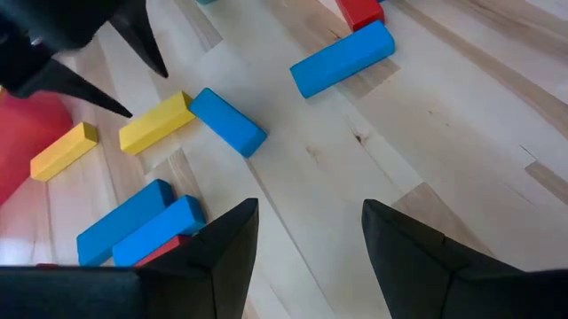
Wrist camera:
How far ahead of your fingertips is the blue block at column 146, row 204, counting only the way the gripper faces?
Answer: Around 0.105m
what's the side-to-side gap from the fingers to the yellow block at column 67, row 149
Answer: Left by 0.234m
side-to-side offset of the blue block at column 146, row 204 from fingertips
Answer: Left by 0.122m
How far ahead, along the approach direction, is the yellow block at column 67, row 149 from the gripper fingers?
Answer: Around 0.180m
